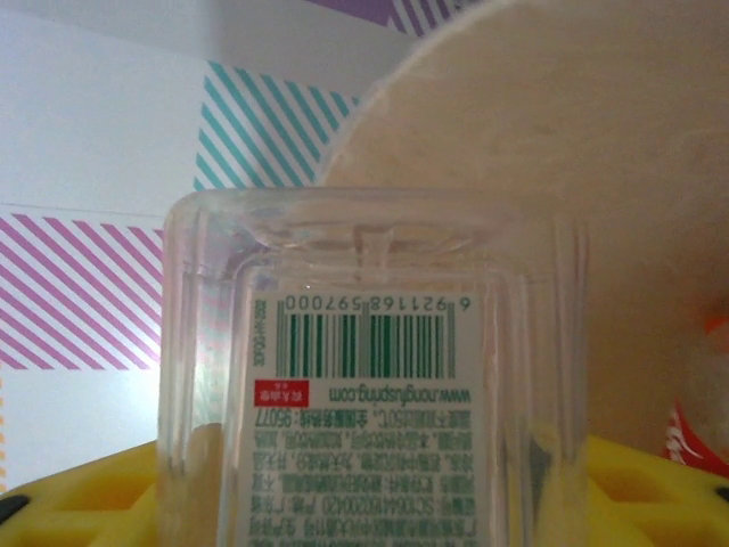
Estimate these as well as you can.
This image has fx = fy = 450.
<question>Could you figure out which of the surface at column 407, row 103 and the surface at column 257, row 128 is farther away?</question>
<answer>The surface at column 257, row 128.</answer>
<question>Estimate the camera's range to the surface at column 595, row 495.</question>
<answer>Roughly 6.1 centimeters.</answer>
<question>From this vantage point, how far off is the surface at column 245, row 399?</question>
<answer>Roughly 6.1 centimeters.</answer>
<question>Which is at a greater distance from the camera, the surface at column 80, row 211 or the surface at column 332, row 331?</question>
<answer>The surface at column 80, row 211.</answer>
